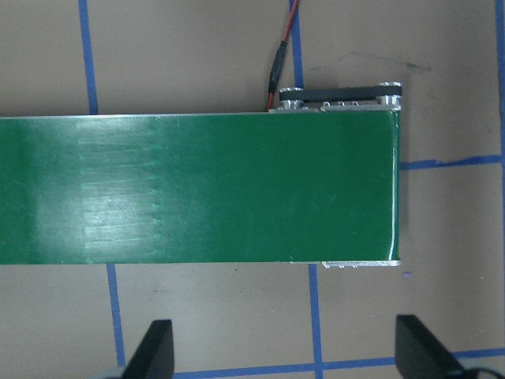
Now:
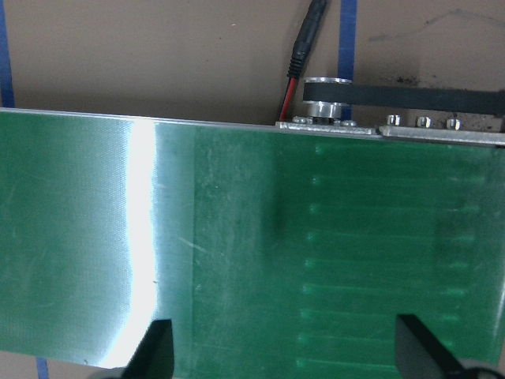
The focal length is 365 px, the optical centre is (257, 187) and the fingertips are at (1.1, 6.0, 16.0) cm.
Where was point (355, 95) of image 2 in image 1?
[306, 95]
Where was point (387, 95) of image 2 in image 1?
[322, 93]
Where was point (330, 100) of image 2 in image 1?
[293, 99]
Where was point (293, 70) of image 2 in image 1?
[270, 88]
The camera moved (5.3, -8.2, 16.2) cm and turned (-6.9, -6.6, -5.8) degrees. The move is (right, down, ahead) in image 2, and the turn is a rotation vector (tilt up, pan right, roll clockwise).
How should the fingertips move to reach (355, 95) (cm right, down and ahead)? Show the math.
Match in image 1: (306, 95)
Lens distortion: small
Without the rotation = (306, 95) rotated by (6.9, 6.6, 5.8) degrees = (364, 52)
Parallax in y = 52 − 95 = -43 px
Pixels from centre = 52 − 187 = -135 px
Depth = (focal length × move down − pixels from centre × move ahead) ÷ parallax = (365 × (-8.2) − (-135) × 16.2) ÷ (-43) = (-2993 − (-2187)) ÷ (-43) = -806 ÷ (-43) = 18.7 cm
Right of the camera = (x − centre x) × depth ÷ focal length = (355 − 257) × 18.7 ÷ 365 = 5.0 cm
Down from the camera = (y − centre y) × depth ÷ focal length = (95 − 187) × 18.7 ÷ 365 = -4.7 cm
From the fingertips = (right, down, depth) − fingertips = (5.0, -4.7, 18.7) − (1.1, 6.0, 16.0) = (3.9, -10.7, 2.7) cm
Would closing now pinch that exact spot? no
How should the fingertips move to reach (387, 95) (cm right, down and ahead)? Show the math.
Match in image 1: (322, 93)
Lens distortion: small
Without the rotation = (322, 93) rotated by (6.9, 6.6, 5.8) degrees = (382, 51)
Parallax in y = 51 − 95 = -44 px
Pixels from centre = 51 − 187 = -136 px
Depth = (focal length × move down − pixels from centre × move ahead) ÷ parallax = (365 × (-8.2) − (-136) × 16.2) ÷ (-44) = (-2993 − (-2203.2)) ÷ (-44) = -789.8 ÷ (-44) = 17.9 cm
Right of the camera = (x − centre x) × depth ÷ focal length = (387 − 257) × 17.9 ÷ 365 = 6.4 cm
Down from the camera = (y − centre y) × depth ÷ focal length = (95 − 187) × 17.9 ÷ 365 = -4.5 cm
From the fingertips = (right, down, depth) − fingertips = (6.4, -4.5, 17.9) − (1.1, 6.0, 16.0) = (5.3, -10.5, 1.9) cm
Would closing now pinch that exact spot? no
